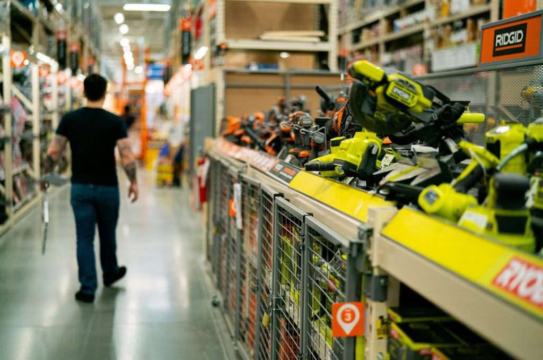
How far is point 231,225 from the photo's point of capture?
3.99 m

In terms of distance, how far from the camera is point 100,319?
4.35m

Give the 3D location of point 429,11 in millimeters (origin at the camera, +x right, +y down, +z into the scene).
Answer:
(2030, -2166, 7586)

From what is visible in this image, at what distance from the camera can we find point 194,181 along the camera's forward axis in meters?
8.38

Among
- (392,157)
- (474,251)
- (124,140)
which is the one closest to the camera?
(474,251)

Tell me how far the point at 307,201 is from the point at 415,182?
2.13 ft

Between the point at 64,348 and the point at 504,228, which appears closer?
the point at 504,228

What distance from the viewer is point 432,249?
1263 millimetres

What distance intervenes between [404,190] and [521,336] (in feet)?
2.16

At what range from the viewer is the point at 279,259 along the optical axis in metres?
2.54

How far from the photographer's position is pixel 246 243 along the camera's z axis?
3.57 m

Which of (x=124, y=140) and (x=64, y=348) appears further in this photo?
(x=124, y=140)

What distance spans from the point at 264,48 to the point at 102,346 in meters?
4.14

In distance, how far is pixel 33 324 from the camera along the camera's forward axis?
4.19 metres

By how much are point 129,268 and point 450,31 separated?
469 centimetres

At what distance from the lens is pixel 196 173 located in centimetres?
766

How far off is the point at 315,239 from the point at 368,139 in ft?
1.27

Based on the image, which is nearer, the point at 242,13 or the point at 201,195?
the point at 201,195

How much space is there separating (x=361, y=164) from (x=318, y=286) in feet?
1.43

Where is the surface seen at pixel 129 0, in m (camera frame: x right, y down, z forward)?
(-5.03, -6.36, 20.91)

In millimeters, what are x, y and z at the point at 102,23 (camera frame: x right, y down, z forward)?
(-8087, -7478, 28234)

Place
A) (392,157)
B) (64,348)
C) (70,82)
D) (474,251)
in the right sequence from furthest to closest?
(70,82) → (64,348) → (392,157) → (474,251)

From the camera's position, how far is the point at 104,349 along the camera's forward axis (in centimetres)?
378
